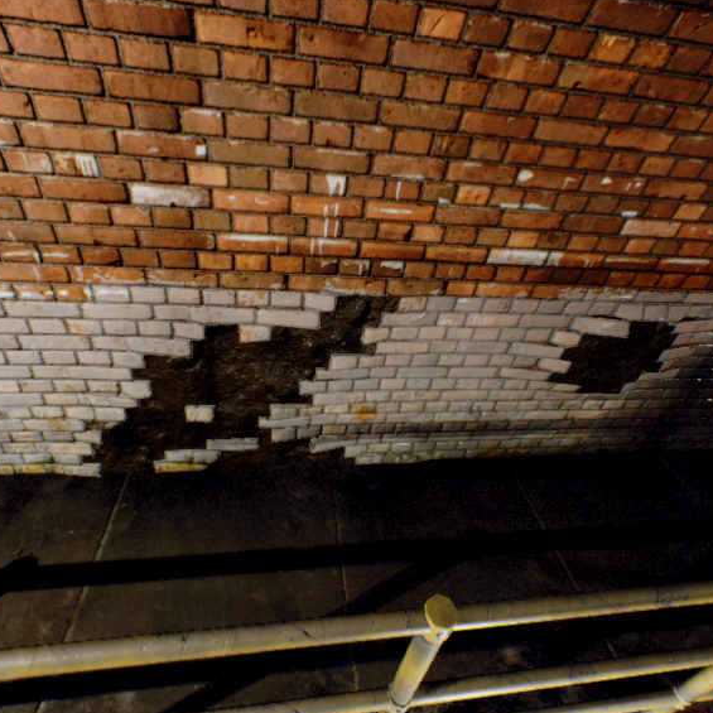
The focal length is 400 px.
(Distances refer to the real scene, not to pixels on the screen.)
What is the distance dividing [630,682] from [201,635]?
84.7 inches

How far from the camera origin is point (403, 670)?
3.53ft

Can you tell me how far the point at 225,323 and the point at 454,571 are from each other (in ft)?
5.89

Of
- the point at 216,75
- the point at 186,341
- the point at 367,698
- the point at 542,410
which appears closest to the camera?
the point at 367,698

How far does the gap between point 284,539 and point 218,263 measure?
1.53 metres

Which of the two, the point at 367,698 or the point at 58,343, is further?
the point at 58,343

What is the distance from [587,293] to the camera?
2.18 m

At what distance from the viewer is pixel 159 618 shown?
6.24ft

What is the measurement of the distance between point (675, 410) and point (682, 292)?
1.10m

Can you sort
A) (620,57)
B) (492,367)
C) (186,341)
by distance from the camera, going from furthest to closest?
(492,367) > (186,341) > (620,57)

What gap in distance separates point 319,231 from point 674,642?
104 inches

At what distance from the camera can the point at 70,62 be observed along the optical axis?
4.00 feet

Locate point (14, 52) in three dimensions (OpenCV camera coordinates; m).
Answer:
(-1.06, -0.95, 1.18)

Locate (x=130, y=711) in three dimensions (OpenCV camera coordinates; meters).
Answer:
(-0.90, 1.40, 1.65)

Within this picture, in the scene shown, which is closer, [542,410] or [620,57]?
[620,57]

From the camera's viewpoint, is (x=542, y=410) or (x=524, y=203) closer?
(x=524, y=203)

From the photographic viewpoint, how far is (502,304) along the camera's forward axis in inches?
84.3

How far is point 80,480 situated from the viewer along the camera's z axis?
94.6 inches

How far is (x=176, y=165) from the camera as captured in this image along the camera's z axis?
1.48 meters

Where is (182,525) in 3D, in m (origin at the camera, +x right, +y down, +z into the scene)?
(-0.97, 0.93, 2.27)

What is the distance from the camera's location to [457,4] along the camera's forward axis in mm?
1227

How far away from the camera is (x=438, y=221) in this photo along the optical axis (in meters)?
1.78

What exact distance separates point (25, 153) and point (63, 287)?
1.83 ft
